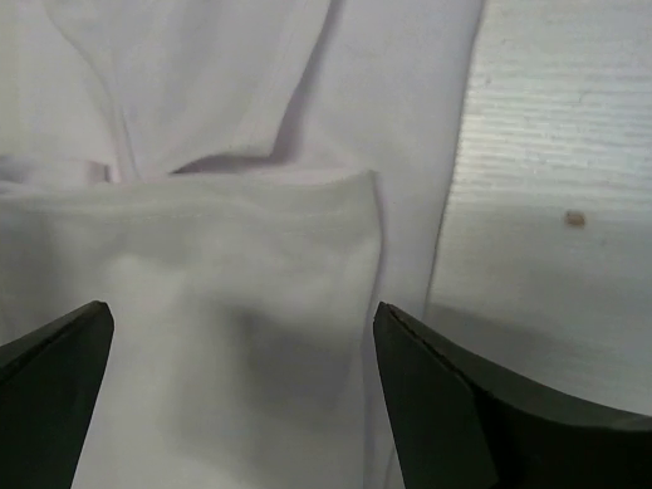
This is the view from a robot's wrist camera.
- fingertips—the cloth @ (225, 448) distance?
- 0.109 metres.
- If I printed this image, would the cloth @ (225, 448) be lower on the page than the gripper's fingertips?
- Yes.
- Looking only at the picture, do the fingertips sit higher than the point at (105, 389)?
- Yes.
